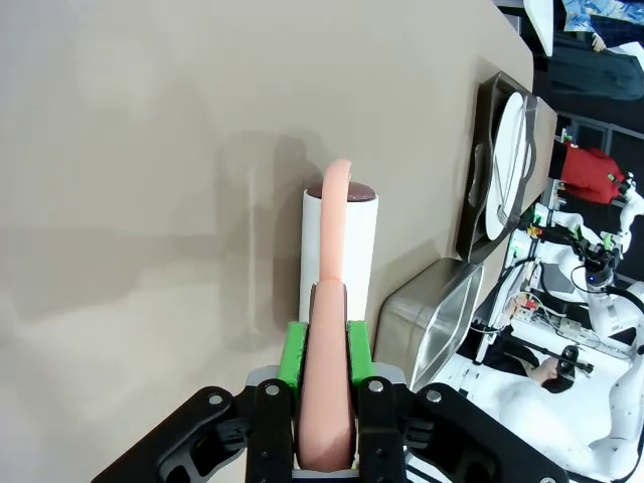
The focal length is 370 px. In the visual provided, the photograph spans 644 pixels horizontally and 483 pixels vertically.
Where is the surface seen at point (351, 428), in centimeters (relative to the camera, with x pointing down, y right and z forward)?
(5.5, 0.9, 10.1)

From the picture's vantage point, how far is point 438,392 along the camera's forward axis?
10.1 centimetres

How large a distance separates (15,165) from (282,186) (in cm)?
14.0

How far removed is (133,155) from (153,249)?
44mm

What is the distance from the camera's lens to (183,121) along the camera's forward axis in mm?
146

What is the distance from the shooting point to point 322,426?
3.92 inches

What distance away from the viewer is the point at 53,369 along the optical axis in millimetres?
124

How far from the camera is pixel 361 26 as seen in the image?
0.696ft

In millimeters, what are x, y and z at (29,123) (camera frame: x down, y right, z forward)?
(-44, -104, 95)

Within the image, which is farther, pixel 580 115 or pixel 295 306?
pixel 580 115

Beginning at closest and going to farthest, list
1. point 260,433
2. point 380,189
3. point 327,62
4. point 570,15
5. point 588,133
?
point 260,433 < point 327,62 < point 380,189 < point 570,15 < point 588,133

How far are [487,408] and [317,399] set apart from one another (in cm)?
84.0

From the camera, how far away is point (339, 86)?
8.47 inches

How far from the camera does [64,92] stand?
0.102 metres

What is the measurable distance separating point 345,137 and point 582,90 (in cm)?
277.6

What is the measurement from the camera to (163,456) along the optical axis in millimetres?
77

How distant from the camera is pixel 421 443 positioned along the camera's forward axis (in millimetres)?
100

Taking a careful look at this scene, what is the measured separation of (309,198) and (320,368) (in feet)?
0.330

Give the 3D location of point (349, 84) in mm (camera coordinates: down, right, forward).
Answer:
(-106, 19, 222)

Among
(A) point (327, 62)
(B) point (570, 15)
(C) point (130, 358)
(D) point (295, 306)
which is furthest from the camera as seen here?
(B) point (570, 15)

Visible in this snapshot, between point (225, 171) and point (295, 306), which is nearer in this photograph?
point (225, 171)

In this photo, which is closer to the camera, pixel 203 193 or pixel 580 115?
pixel 203 193

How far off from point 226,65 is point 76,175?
0.274ft
